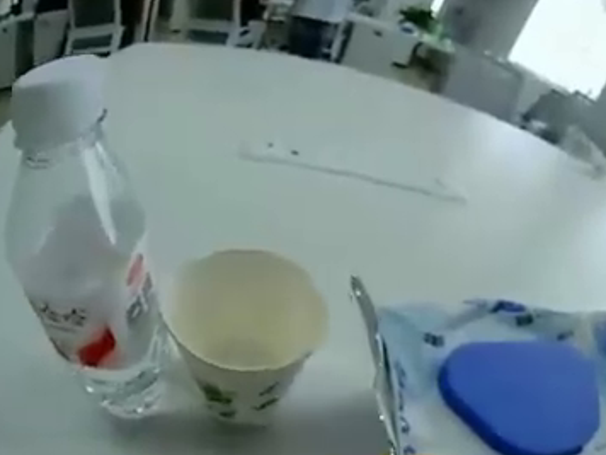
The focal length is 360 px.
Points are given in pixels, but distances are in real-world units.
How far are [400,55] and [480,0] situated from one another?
2782mm

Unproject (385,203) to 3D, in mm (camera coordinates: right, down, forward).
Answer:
(91, -28, 396)

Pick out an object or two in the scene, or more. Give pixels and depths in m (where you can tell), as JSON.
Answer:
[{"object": "white table", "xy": [320, 108], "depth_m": 0.599}, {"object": "paper cup", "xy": [247, 331], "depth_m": 0.180}, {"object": "water bottle", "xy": [80, 258]}, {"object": "long white strip", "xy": [353, 172], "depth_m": 0.435}, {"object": "clear plastic bag", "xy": [531, 396]}]

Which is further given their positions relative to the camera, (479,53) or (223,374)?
(479,53)

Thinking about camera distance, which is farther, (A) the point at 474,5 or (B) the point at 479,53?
(A) the point at 474,5

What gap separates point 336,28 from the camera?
8.023ft

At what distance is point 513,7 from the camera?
3.413m

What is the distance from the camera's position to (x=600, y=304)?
345 millimetres

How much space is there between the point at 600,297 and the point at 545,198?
25.7 cm

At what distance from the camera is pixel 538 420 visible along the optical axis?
12.4 cm

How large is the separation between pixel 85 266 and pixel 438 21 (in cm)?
366.0

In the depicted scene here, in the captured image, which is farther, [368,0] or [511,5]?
[368,0]

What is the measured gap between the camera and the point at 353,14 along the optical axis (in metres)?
2.597

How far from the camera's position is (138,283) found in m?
0.132

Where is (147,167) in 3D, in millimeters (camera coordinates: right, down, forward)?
(-174, -72, 373)

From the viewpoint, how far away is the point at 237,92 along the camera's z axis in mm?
592

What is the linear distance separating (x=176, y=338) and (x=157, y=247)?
167 millimetres

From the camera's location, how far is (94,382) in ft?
0.466
